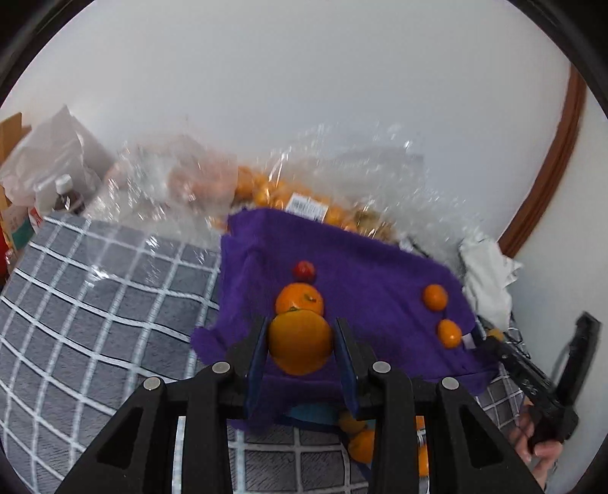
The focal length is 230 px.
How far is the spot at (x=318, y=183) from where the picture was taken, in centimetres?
36.2

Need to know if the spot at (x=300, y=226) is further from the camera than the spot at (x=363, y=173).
No.

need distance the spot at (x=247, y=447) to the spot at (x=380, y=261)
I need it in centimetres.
28.3

